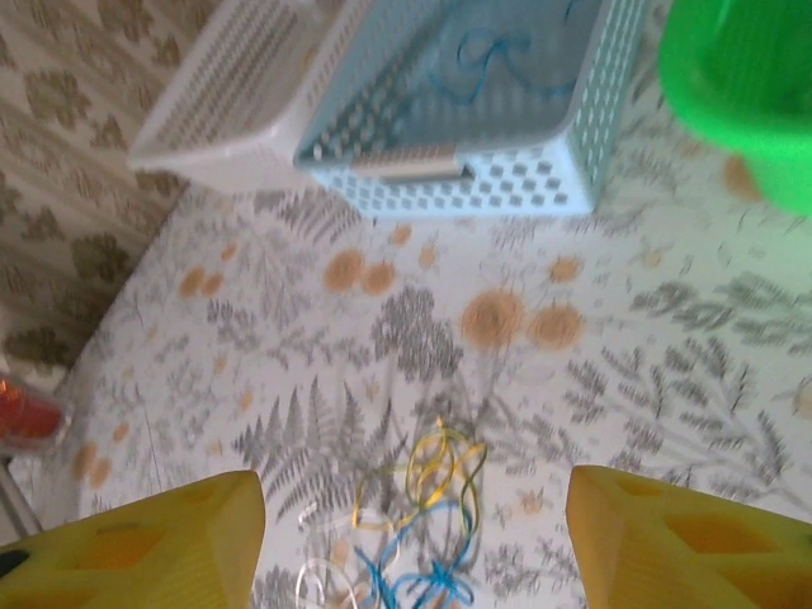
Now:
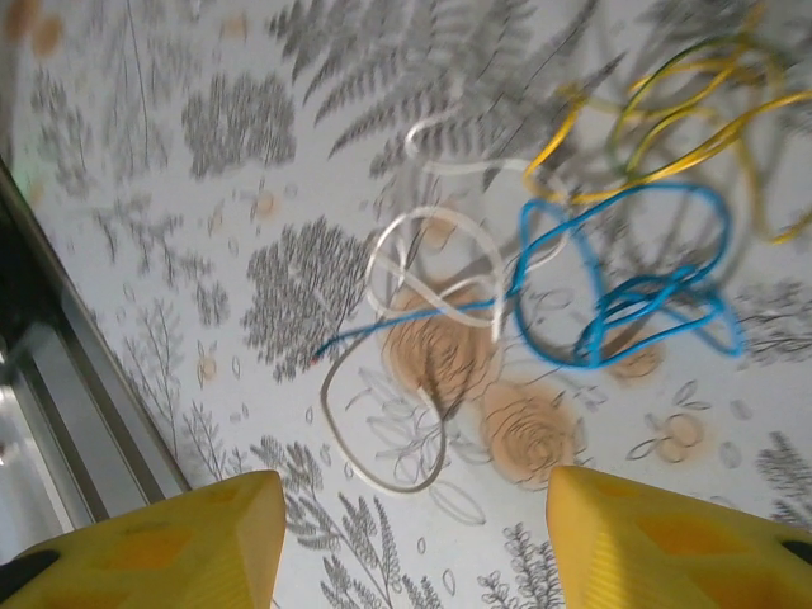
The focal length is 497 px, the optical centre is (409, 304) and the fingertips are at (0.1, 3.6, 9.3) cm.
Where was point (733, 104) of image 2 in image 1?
[457, 453]
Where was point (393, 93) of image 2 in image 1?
[304, 476]
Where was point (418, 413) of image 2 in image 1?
out of view
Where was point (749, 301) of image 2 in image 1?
[489, 562]
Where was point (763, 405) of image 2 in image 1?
out of view
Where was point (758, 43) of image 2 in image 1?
[460, 419]
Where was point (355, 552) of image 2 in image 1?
out of view
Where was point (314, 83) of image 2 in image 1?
[262, 476]
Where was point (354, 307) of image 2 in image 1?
out of view
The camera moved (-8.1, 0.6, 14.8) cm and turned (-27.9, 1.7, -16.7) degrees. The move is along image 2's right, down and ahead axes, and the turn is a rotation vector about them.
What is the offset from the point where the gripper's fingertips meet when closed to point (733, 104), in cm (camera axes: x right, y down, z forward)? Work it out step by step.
In image 1: (457, 453)
Lens distortion: small
Without the rotation = (457, 453) rotated by (27.9, -1.7, 16.7) degrees = (432, 214)
Disparity in x = 432 - 733 = -301 px
Pixels from centre = 432 - 409 = 23 px
Depth = (focal length × move right - pixels from centre × move ahead) / disparity = (497 × (-8.1) - 23 × 14.8) / (-301) = (-4025.7 - 340.4) / (-301) = -4366.1 / (-301) = 14.5 cm
Right of the camera ≈ 9.6 cm
Down from the camera ≈ -5.9 cm
Offset = (right, down, depth) - fingertips = (9.6, -5.9, 14.5) - (0.1, 3.6, 9.3) = (9.5, -9.5, 5.2) cm
Is that point where the fingertips would close? no
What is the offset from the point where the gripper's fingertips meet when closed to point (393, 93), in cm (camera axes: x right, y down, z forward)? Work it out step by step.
In image 1: (304, 476)
Lens distortion: small
Without the rotation = (304, 476) rotated by (27.9, -1.7, 16.7) degrees = (283, 192)
Disparity in x = 283 - 393 = -110 px
Pixels from centre = 283 - 409 = -126 px
Depth = (focal length × move right - pixels from centre × move ahead) / disparity = (497 × (-8.1) - (-126) × 14.8) / (-110) = (-4025.7 - (-1864.8)) / (-110) = -2160.9 / (-110) = 19.6 cm
Right of the camera = (x - centre x) × depth / focal length = (393 - 409) × 19.6 / 497 = -0.6 cm
Down from the camera = (y - centre y) × depth / focal length = (93 - 304) × 19.6 / 497 = -8.3 cm
Offset = (right, down, depth) - fingertips = (-0.6, -8.3, 19.6) - (0.1, 3.6, 9.3) = (-0.7, -11.9, 10.3) cm
Is that point where the fingertips would close? no
